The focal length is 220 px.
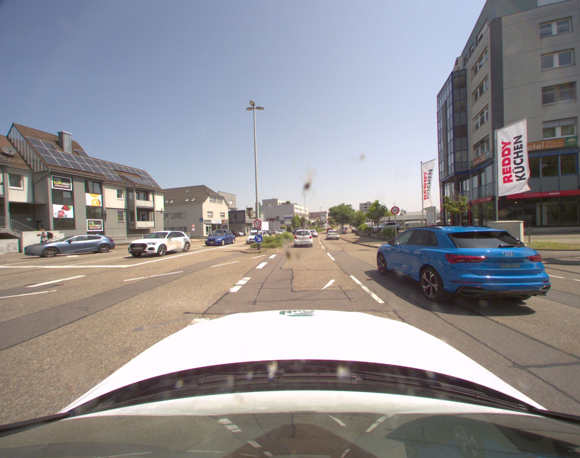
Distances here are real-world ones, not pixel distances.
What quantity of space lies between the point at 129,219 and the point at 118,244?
58.3ft

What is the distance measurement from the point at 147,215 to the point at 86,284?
32847mm

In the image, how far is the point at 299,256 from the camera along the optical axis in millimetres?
12822

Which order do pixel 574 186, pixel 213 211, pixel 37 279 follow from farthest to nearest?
pixel 213 211 > pixel 574 186 > pixel 37 279

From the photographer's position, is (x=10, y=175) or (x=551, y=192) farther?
(x=10, y=175)

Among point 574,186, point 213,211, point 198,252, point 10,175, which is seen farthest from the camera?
point 213,211

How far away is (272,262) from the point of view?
10.4 m

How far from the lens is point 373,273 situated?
7.45 meters

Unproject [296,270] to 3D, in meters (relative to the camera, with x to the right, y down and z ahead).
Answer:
(0.08, 1.60, 8.28)

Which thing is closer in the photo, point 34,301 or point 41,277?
point 34,301

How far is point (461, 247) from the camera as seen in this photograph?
3979 millimetres

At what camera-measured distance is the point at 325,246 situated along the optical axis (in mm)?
19748

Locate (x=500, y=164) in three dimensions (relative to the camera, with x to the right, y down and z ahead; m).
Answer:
(12.58, -3.83, 13.22)

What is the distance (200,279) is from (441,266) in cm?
646

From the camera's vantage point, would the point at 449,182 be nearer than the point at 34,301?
No

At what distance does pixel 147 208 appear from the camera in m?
33.9

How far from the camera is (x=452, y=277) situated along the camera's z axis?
3.95m

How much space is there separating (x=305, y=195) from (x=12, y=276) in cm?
5254

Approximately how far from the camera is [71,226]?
2491cm

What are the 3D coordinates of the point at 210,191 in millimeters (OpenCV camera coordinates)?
(-19996, -8518, 51953)

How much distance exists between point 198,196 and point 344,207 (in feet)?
131

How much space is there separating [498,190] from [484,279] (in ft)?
46.2

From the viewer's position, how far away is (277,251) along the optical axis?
50.8ft
